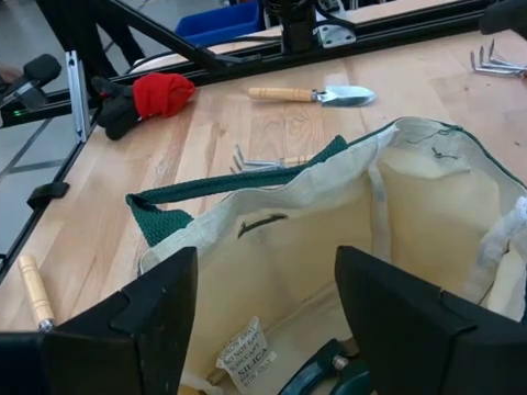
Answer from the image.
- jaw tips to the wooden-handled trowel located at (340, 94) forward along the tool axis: 397 mm.
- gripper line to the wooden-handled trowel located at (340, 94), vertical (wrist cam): 20 mm up.
